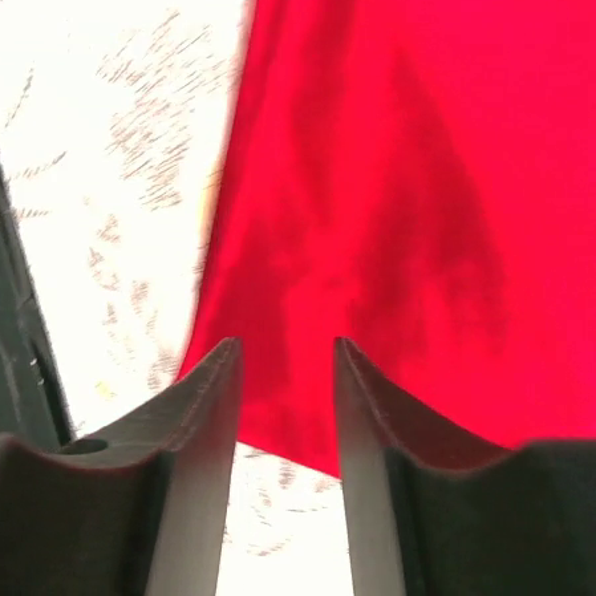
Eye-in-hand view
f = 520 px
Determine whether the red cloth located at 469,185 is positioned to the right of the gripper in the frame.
Yes

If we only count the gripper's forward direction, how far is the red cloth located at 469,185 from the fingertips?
Approx. 70 mm

